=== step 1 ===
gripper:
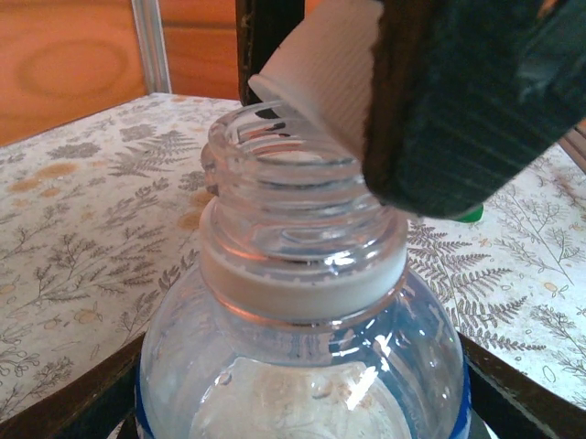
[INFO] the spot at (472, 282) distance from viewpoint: 25.6 centimetres
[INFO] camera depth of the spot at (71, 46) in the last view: 57.5 centimetres
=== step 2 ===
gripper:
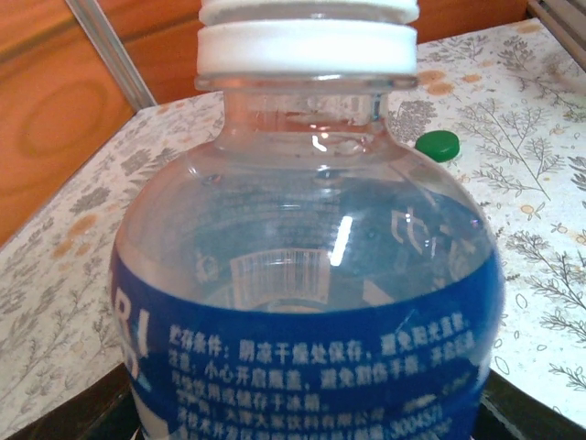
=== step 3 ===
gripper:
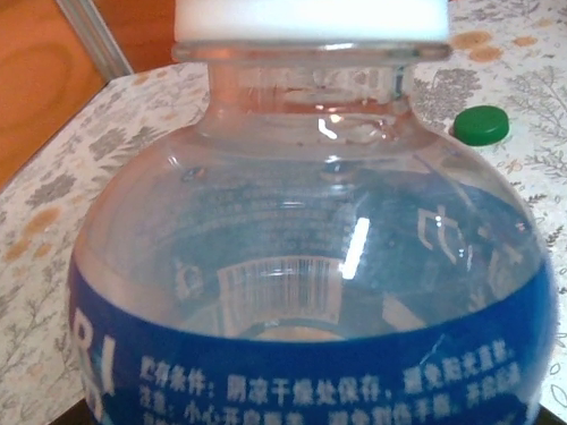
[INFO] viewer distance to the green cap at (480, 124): 33.2 centimetres
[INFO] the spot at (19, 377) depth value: 30.9 centimetres
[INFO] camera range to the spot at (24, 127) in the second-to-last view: 56.4 centimetres
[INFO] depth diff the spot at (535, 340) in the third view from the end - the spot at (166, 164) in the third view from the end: -20.5 centimetres
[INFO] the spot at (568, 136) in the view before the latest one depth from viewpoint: 30.7 centimetres
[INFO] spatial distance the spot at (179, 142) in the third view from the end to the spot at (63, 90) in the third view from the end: 26.2 centimetres
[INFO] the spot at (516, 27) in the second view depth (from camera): 48.7 centimetres
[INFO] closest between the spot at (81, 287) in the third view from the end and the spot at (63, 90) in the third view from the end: the spot at (81, 287) in the third view from the end
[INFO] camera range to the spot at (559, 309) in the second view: 20.7 centimetres
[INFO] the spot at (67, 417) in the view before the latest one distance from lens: 5.4 centimetres
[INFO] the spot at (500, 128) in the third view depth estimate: 32.5 centimetres
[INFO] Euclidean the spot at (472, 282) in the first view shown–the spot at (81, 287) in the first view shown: 27.5 centimetres
